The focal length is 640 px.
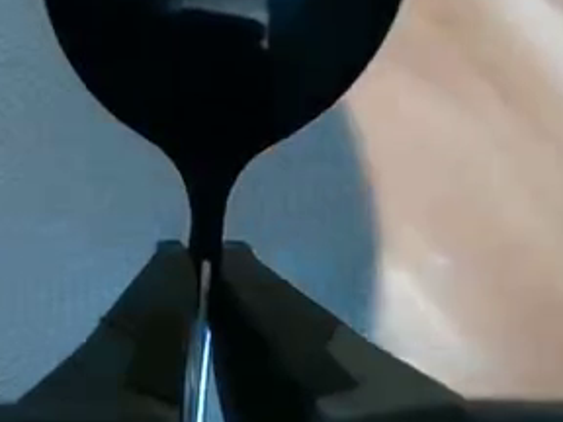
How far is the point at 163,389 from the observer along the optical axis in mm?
59

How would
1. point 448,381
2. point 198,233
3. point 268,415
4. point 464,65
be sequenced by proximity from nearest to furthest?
point 268,415
point 198,233
point 464,65
point 448,381

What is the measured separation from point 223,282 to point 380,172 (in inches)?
5.64

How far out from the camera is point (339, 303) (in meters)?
0.24

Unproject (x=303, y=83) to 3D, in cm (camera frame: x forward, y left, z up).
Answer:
(9.6, -0.3, 1.9)

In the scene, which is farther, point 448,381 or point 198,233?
point 448,381

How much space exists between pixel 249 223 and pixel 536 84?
0.10m

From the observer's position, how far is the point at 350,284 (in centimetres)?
24.0

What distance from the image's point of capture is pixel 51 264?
24.6 centimetres

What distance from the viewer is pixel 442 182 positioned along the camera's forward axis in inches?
8.81

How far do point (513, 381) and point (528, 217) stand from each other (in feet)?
0.21

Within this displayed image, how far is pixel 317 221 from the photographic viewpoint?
0.23 meters

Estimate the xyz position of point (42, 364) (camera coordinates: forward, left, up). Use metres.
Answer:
(0.264, 0.103, -0.067)

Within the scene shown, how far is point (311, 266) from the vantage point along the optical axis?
0.24m

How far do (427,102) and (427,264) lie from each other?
0.06 metres

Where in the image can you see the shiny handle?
(196, 378)

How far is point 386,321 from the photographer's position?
24.6 centimetres

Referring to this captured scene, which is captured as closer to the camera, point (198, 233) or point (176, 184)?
point (198, 233)
